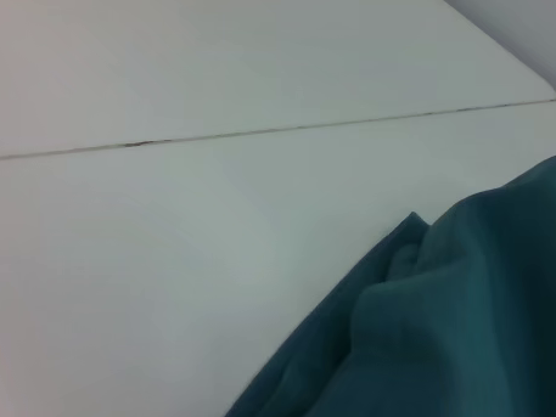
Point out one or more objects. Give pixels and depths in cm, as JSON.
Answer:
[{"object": "shirt", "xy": [499, 368], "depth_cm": 24.9}]

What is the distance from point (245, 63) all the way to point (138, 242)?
0.665 ft

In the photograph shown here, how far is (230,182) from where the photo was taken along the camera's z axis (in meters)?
0.365

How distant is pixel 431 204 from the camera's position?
1.406 ft

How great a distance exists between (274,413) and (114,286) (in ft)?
0.256

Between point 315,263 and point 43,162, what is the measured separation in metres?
0.128

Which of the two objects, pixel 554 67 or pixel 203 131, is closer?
pixel 203 131

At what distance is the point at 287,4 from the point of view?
0.582 m

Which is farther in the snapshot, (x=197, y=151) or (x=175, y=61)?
(x=175, y=61)

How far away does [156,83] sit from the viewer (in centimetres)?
41.0

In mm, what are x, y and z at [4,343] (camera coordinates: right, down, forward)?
(-89, 44, 241)

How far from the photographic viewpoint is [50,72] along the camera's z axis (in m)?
0.377

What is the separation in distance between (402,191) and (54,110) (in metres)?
0.195

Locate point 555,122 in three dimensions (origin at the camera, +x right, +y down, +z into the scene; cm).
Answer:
(22.8, -7.1, 61.9)

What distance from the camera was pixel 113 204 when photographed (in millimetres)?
317

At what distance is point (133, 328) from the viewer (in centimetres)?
26.8

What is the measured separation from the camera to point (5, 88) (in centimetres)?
35.2

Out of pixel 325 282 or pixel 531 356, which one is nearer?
pixel 531 356
